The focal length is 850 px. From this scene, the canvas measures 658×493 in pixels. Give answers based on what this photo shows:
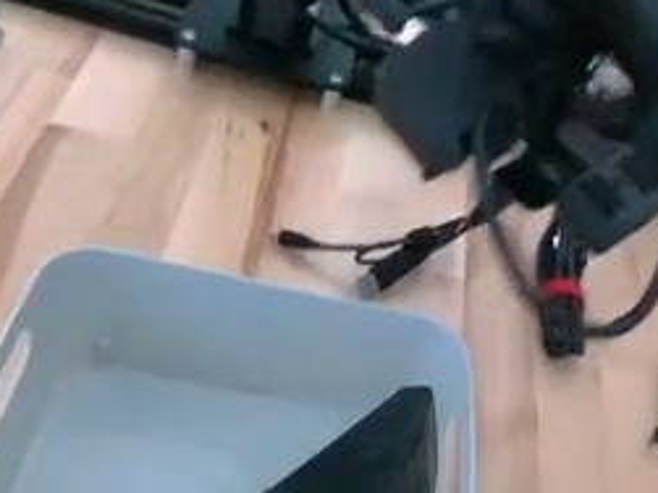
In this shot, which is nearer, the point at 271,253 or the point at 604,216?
the point at 604,216

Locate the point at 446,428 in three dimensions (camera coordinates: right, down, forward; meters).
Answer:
(0.057, 0.087, 0.401)

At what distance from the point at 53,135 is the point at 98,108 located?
0.041 meters

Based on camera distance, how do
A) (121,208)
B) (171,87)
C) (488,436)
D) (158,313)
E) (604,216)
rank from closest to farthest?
(604,216)
(158,313)
(488,436)
(121,208)
(171,87)

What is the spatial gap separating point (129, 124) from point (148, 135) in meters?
0.015

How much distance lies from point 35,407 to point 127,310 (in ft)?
0.190

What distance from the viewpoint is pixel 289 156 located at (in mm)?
609

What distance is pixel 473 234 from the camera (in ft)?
1.953

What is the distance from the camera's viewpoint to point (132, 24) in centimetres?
66.0

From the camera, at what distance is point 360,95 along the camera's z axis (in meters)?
0.671

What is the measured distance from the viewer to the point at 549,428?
48.6 centimetres

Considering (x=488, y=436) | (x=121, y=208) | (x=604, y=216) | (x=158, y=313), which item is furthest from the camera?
(x=121, y=208)

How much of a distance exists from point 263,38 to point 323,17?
0.164 feet

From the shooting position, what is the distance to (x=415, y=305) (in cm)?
53.4

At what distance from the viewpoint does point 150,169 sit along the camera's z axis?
0.568 m

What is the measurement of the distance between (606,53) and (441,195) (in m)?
0.297

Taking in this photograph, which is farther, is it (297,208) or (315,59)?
(315,59)

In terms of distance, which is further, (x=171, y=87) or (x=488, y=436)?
(x=171, y=87)

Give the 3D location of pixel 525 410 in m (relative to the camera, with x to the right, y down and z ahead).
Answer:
(0.117, 0.098, 0.493)

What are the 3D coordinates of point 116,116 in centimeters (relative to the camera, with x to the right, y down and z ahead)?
(-13.4, -8.4, 59.6)

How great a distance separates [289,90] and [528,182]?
303 mm

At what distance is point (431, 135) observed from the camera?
0.361 meters

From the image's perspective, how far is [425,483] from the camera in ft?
0.304
